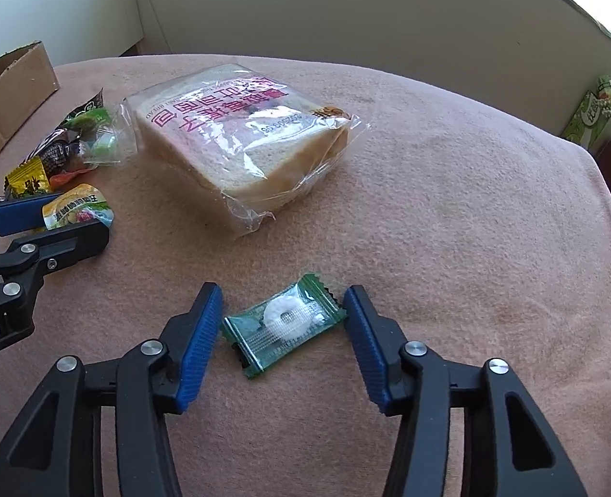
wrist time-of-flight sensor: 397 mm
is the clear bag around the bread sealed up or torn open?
sealed up
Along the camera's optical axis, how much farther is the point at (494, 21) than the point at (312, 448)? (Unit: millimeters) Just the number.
292
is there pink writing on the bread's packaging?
yes, there is
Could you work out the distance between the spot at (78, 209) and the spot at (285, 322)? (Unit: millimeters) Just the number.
121
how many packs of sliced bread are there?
there's just one pack of bread.
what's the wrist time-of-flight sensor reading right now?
397 mm
